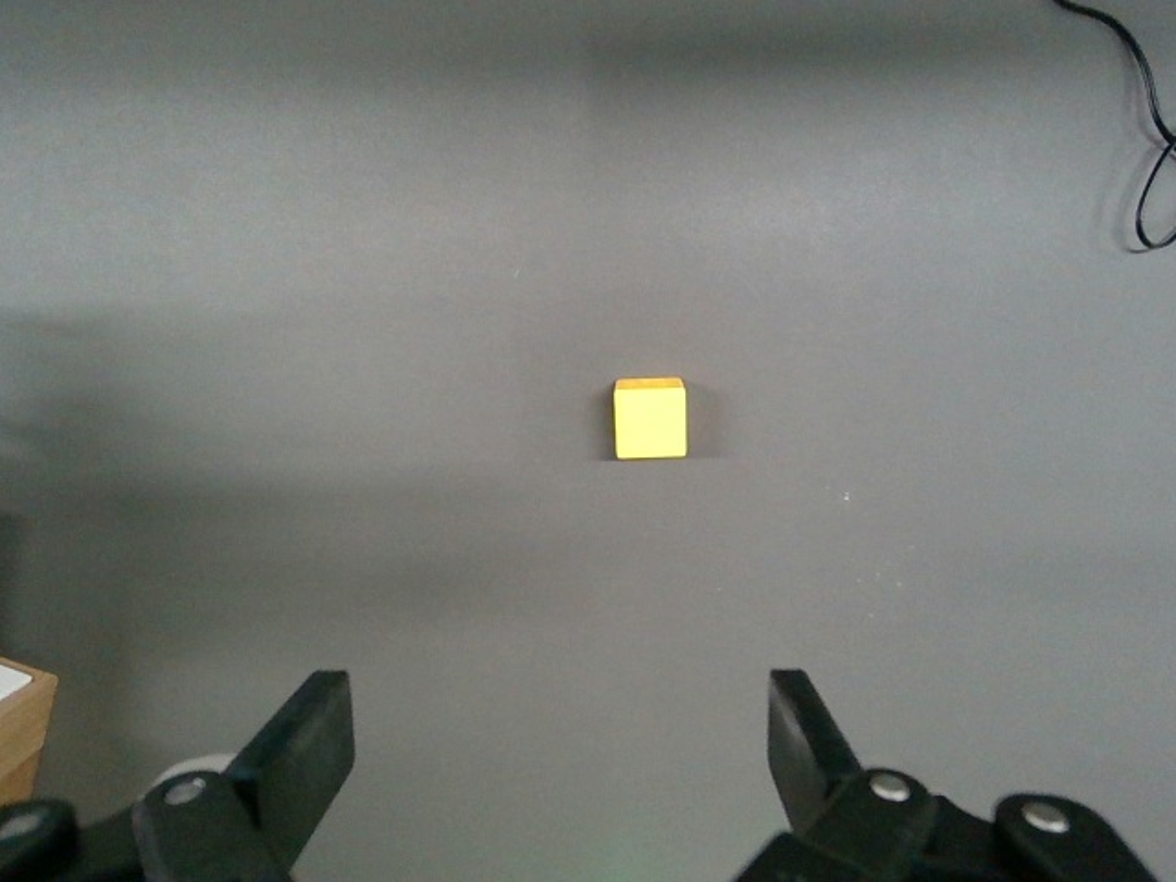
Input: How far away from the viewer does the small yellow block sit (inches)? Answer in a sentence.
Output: That's 19.6 inches.
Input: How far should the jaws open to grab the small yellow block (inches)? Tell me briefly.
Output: Around 1.9 inches, I'd say.
